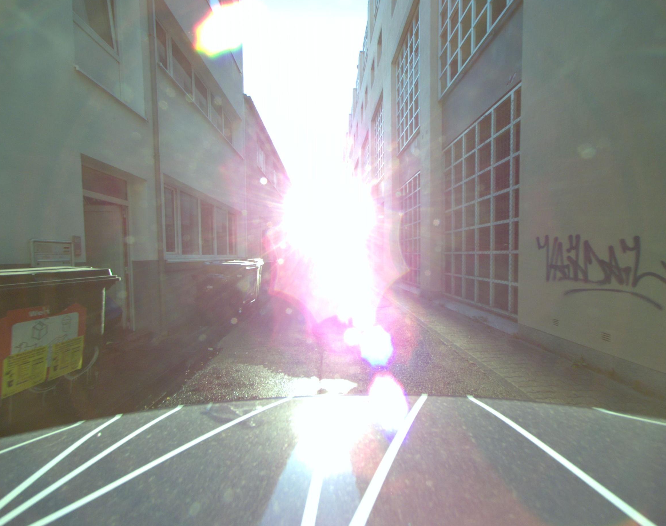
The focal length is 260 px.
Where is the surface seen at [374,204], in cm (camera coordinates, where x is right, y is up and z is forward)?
(276, 386, 1723)

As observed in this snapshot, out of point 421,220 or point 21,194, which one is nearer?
point 21,194

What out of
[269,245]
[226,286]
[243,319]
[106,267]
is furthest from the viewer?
[269,245]

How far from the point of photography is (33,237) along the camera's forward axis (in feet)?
9.01

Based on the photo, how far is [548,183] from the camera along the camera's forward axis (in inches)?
142

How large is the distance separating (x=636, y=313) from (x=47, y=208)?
6.28 meters

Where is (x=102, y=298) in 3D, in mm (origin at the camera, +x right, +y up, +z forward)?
(-2211, -340, 2538)

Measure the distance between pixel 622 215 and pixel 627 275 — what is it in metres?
0.62

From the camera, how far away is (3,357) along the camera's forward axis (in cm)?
185

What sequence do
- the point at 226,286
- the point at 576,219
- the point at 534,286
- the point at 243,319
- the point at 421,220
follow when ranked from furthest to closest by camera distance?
the point at 421,220 > the point at 243,319 > the point at 226,286 > the point at 534,286 > the point at 576,219

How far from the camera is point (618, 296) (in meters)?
2.74

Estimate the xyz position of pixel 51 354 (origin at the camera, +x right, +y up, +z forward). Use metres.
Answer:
(-2.28, -0.74, 2.14)

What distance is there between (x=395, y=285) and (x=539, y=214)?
340 inches

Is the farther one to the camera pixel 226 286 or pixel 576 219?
pixel 226 286

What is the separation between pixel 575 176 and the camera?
319 cm

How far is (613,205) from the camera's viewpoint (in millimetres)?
2772

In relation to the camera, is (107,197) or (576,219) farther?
(107,197)

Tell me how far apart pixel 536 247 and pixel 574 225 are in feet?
2.12

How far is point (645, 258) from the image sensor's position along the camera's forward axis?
2.51 m

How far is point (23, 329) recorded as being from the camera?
1944mm

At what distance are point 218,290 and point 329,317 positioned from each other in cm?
290

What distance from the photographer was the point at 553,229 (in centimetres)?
351

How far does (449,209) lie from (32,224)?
8298 millimetres
